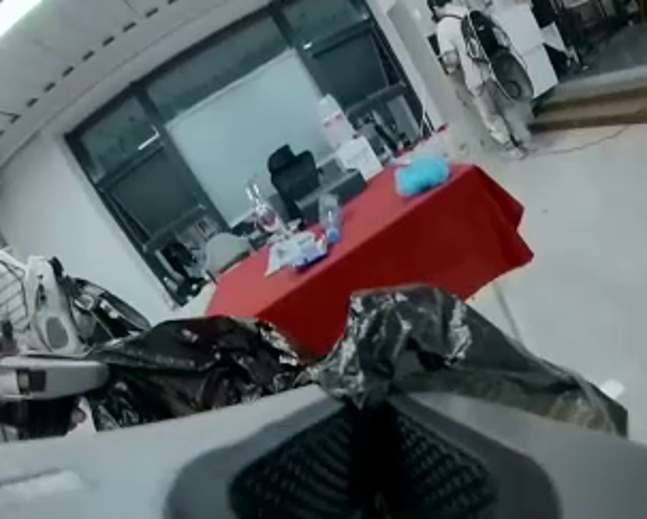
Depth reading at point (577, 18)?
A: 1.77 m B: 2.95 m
B
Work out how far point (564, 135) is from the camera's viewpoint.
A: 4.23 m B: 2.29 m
B
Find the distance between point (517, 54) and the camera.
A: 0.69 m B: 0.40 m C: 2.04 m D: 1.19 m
C
